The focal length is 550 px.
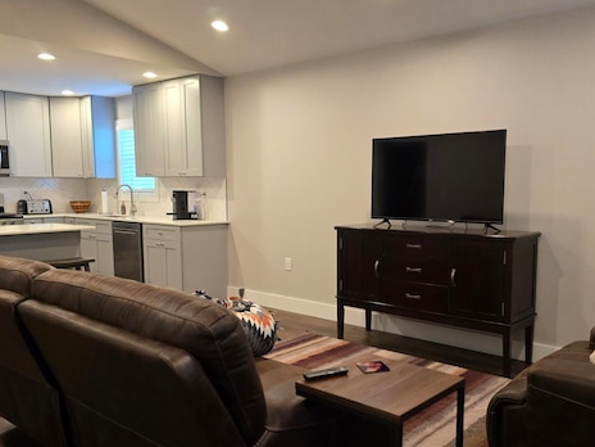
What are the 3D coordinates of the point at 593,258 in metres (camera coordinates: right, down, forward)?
(2.02, 0.24, 3.68)

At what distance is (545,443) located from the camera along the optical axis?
1.99 meters

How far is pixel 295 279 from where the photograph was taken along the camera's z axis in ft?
18.6

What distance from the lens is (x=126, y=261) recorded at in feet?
21.8

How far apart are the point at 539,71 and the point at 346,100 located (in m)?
1.73

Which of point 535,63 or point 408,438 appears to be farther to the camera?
point 535,63

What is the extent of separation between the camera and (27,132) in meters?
7.42

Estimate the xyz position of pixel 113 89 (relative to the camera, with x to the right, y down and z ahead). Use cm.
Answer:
(-229, -166, 711)

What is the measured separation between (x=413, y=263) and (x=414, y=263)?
1 cm

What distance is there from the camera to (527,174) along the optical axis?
13.0 ft

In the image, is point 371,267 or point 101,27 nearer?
point 371,267

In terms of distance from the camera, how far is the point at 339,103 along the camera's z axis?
5.14 meters

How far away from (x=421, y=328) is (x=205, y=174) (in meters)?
2.93

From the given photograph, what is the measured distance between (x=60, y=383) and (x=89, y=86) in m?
5.48

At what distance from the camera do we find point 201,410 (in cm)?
152

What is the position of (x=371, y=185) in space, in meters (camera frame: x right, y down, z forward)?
(0.65, -0.33, 4.83)

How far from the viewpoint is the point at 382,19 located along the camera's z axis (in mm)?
4346

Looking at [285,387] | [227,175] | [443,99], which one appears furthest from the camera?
[227,175]

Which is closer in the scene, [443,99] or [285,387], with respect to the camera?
[285,387]

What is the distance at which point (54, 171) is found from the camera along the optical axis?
25.0 ft

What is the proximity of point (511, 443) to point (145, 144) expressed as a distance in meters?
5.71

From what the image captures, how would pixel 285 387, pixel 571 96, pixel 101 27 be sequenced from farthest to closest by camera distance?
1. pixel 101 27
2. pixel 571 96
3. pixel 285 387

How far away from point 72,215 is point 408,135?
496 centimetres
